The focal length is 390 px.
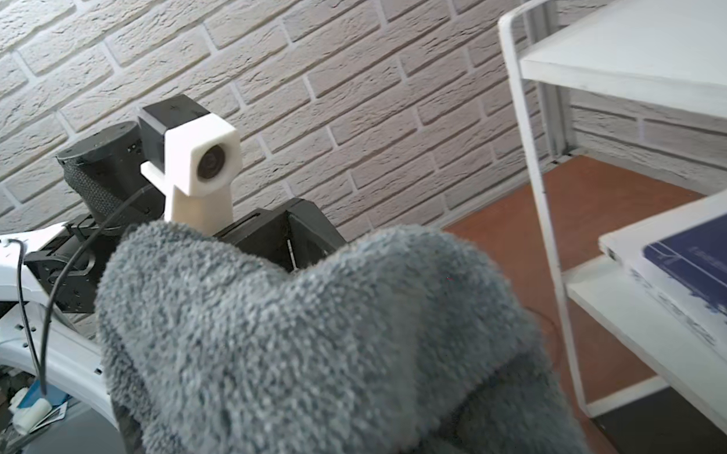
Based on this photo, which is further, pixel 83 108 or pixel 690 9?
pixel 83 108

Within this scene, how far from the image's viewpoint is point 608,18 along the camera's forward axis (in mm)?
245

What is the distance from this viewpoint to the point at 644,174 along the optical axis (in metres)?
0.680

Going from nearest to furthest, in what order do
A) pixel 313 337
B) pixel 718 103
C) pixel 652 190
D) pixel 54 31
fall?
pixel 313 337 < pixel 718 103 < pixel 54 31 < pixel 652 190

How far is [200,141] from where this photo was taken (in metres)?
0.180

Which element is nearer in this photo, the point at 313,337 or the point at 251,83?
the point at 313,337

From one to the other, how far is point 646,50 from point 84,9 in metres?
0.659

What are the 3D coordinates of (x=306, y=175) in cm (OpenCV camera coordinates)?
(-11.2, -9.1, 72.2)

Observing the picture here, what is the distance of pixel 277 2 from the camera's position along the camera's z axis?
0.601 metres

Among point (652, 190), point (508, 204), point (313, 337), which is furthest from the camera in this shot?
point (508, 204)

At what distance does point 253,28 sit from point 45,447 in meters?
0.798

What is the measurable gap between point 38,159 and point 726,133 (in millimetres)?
969

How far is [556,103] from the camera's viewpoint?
2.396ft

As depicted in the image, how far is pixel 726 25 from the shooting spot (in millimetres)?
188

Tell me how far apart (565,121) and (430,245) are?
2.478 feet

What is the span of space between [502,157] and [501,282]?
0.810m

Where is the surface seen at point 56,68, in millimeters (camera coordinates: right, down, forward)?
(-468, -226, 526)

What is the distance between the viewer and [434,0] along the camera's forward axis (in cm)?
68.7

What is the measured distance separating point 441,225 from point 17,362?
73.1 centimetres

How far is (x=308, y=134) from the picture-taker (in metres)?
0.696

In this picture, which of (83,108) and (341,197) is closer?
(83,108)

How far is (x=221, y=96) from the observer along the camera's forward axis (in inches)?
24.45

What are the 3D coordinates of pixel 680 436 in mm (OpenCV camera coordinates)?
(270, 170, 392)
